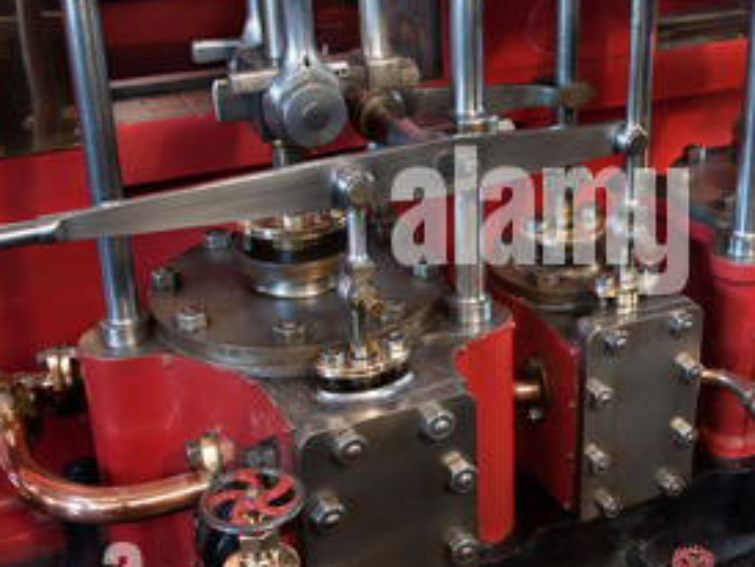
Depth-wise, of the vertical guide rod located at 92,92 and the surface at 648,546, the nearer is the vertical guide rod located at 92,92.
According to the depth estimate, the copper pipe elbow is 2.28 meters from the camera.
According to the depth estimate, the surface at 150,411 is 2.37 meters from the camera.
